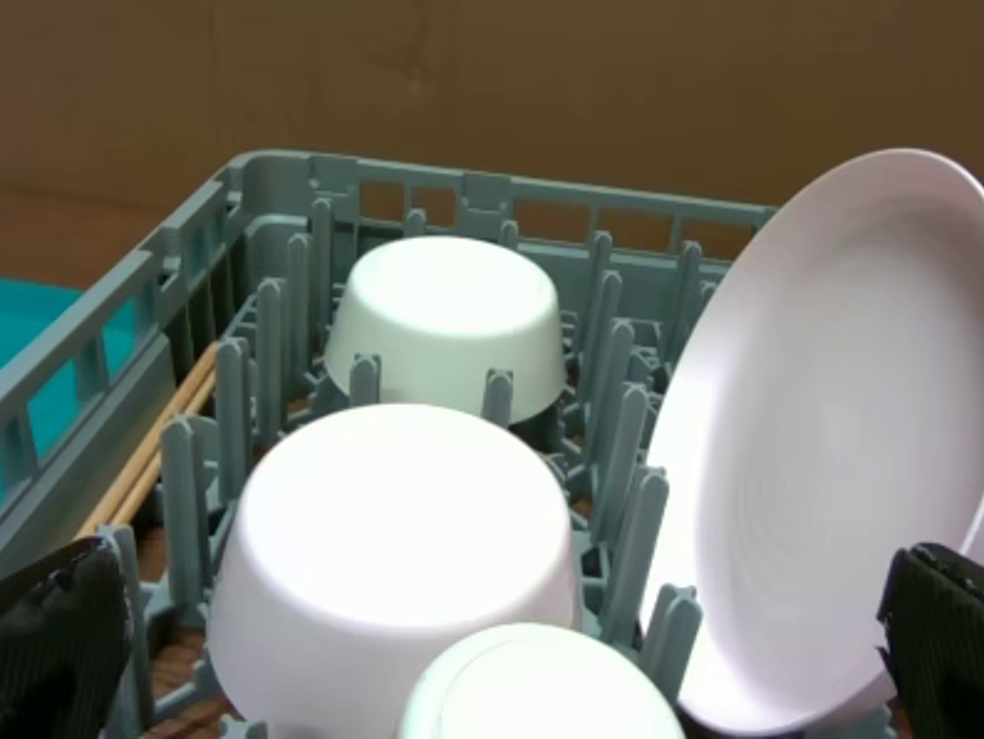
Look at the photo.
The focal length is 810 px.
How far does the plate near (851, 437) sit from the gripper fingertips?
7.8 inches
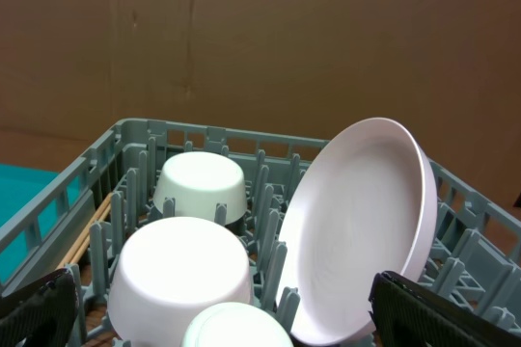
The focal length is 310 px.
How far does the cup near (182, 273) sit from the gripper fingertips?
5.3 inches
